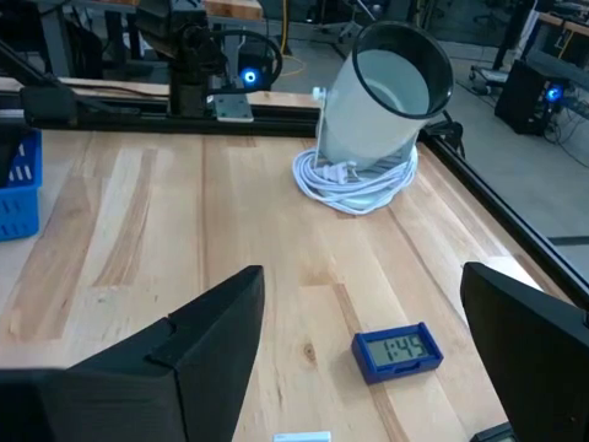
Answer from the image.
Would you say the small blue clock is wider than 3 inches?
no

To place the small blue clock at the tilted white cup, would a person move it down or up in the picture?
up

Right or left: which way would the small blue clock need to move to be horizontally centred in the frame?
left

